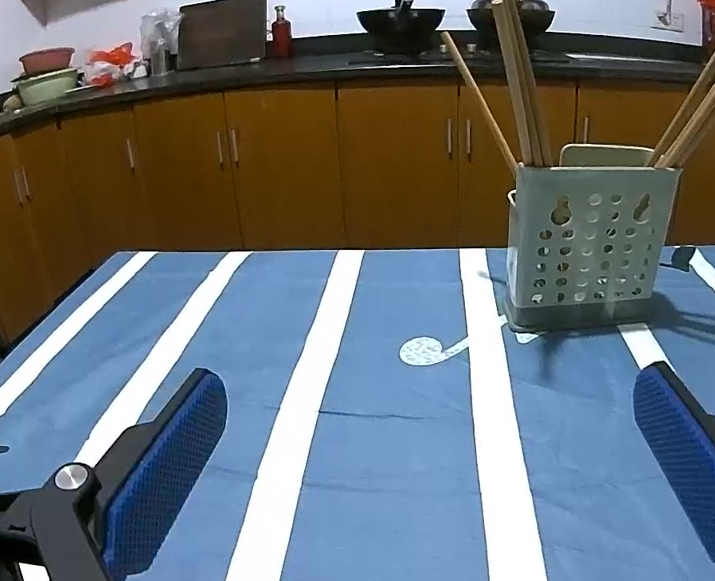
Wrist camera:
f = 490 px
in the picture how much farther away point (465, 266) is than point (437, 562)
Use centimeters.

27.9 centimeters

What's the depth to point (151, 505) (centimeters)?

8.7 centimeters

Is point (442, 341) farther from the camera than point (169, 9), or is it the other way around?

Point (169, 9)

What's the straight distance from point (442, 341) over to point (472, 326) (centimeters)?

3.3 centimeters

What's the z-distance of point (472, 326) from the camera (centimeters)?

41.3 centimeters

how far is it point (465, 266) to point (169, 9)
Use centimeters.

211.3 centimeters

